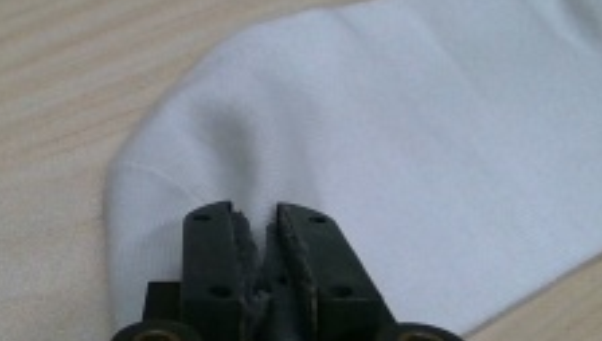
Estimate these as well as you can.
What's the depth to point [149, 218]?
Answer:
3.8 inches
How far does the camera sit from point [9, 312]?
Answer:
3.9 inches
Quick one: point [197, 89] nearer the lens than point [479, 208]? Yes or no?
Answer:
yes
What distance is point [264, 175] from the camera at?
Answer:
4.1 inches
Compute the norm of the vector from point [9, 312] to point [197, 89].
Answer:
2.2 inches
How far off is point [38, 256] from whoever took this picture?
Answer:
4.1 inches
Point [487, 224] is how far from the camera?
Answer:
5.3 inches
